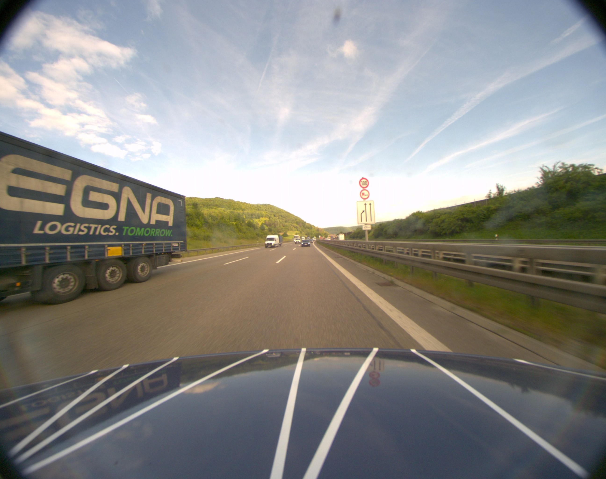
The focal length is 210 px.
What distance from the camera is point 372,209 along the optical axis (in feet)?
47.8

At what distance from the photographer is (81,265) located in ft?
19.7

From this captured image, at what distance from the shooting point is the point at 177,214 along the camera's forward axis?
1068 centimetres

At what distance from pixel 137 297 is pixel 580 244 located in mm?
29138

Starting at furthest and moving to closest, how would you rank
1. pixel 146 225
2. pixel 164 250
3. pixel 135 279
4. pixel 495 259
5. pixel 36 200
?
pixel 164 250 → pixel 146 225 → pixel 135 279 → pixel 36 200 → pixel 495 259

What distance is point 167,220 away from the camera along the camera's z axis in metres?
9.95

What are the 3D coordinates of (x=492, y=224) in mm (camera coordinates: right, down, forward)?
(27052, -2428, 30563)

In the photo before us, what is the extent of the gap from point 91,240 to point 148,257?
231 centimetres

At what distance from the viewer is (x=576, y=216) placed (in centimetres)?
2077

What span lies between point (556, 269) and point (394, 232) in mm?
61829

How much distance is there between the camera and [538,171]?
2885 cm

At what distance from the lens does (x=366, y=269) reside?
10.2m

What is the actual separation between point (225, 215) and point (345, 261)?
62.1 metres

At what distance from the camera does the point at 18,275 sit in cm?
517

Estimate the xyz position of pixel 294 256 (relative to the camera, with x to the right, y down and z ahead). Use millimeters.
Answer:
(-938, 1378, 20383)

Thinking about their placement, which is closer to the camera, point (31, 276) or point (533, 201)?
point (31, 276)

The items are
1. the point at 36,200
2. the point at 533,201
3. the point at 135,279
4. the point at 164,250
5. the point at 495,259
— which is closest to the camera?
the point at 495,259

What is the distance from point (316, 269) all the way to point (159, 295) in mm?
6904

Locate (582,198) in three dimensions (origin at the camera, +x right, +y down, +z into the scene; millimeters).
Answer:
(30341, -4752, 23205)

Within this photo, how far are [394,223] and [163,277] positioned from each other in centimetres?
6162

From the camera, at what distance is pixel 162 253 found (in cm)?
949

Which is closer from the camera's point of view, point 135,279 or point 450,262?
point 450,262

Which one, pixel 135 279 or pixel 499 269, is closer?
pixel 499 269
